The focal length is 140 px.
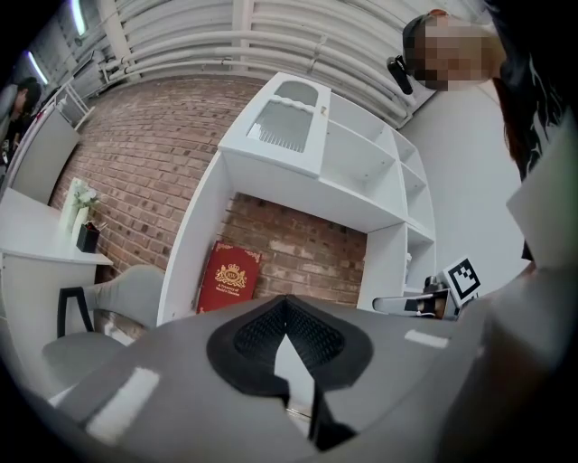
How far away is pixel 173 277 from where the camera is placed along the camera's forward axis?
0.869ft

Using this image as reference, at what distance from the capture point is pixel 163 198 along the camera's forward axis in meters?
0.553

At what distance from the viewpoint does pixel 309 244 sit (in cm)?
66.2

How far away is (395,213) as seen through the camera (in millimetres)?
425

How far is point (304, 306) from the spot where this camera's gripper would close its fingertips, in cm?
2.2

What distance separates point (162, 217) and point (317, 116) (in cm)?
82.9

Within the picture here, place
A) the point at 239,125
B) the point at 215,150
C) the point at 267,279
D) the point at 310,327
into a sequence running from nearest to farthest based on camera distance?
the point at 310,327 < the point at 239,125 < the point at 267,279 < the point at 215,150

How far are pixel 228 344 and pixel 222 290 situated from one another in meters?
0.454

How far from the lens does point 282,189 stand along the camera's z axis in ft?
1.570

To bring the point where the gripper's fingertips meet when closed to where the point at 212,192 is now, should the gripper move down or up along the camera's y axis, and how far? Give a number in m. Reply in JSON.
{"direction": "up", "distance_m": 0.164}

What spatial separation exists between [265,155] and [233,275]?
0.394 m

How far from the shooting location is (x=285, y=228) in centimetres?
65.4

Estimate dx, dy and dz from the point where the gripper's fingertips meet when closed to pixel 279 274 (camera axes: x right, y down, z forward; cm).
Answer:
(-3.7, 15.5, 49.3)

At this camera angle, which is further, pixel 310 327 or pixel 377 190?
pixel 377 190

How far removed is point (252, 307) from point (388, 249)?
61.0 centimetres

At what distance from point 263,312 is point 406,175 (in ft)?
2.941

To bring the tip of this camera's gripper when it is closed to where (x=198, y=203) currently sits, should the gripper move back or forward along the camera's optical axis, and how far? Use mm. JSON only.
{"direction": "forward", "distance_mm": 201}

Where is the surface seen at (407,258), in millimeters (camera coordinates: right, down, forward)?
(530, 128, 470)

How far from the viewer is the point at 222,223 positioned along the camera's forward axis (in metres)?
0.596

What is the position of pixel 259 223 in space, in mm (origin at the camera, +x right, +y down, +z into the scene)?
(-123, -24, 632)

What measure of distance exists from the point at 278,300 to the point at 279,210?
1.925 feet

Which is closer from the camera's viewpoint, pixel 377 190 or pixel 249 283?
pixel 249 283

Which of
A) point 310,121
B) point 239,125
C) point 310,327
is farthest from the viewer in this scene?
point 310,121

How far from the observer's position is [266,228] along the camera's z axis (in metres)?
0.635

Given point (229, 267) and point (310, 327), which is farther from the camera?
point (229, 267)

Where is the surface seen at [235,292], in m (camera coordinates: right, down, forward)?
(-0.173, 0.218, 0.425)

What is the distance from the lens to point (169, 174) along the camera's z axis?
1.903ft
